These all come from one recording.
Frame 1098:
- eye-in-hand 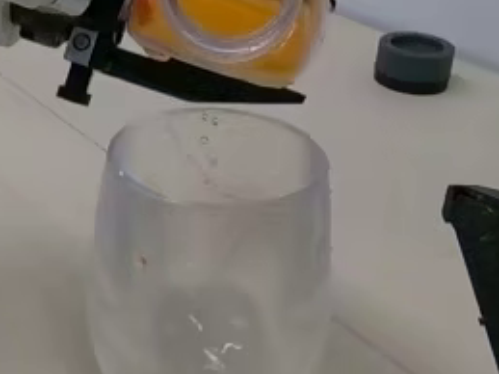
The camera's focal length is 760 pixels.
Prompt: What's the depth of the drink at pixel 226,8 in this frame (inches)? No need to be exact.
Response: The drink at pixel 226,8 has a depth from the camera of 9in.

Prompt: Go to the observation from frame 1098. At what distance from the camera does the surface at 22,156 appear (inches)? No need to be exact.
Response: The camera is separated from the surface at 22,156 by 21in.

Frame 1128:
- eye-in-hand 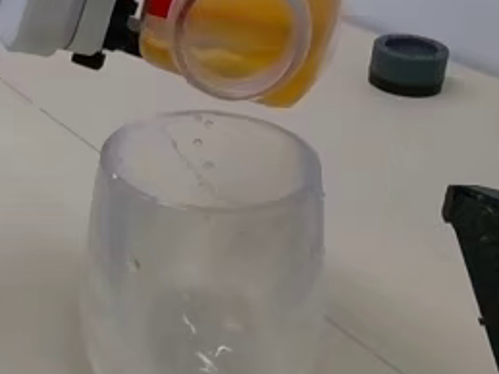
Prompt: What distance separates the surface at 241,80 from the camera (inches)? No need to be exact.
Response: From the viewpoint of this photo, the surface at 241,80 is 9in away.

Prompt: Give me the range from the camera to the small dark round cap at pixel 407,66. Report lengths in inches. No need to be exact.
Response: The camera is separated from the small dark round cap at pixel 407,66 by 26in.

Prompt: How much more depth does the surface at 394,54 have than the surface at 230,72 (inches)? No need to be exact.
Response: The surface at 394,54 is farther from the camera than the surface at 230,72 by 18in.

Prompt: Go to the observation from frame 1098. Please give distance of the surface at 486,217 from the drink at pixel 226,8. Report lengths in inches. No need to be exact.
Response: The vector from the surface at 486,217 to the drink at pixel 226,8 has a length of 6in.

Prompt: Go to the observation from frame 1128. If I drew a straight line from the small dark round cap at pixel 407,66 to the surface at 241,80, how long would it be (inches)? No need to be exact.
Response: Between the small dark round cap at pixel 407,66 and the surface at 241,80, the distance is 18in.

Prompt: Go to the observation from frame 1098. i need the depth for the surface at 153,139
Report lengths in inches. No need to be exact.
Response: The distance between the lens and the surface at 153,139 is 8in.

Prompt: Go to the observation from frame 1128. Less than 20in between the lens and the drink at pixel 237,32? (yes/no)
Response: Yes

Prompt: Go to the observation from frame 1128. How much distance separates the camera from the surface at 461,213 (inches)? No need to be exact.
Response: Along the camera's viewing axis, the surface at 461,213 is 4in out.

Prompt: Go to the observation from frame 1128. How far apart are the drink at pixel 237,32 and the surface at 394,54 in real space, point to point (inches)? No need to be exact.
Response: The surface at 394,54 lies at a distance from the drink at pixel 237,32 of about 19in.

